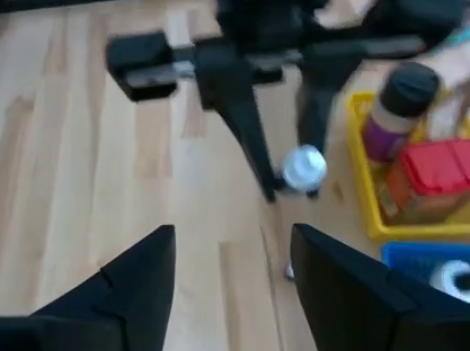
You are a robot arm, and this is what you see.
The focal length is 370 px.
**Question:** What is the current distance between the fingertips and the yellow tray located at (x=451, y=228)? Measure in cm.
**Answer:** roughly 26.0 cm

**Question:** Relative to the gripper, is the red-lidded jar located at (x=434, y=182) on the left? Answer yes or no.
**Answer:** no

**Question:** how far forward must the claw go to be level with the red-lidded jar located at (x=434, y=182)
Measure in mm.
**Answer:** roughly 169 mm

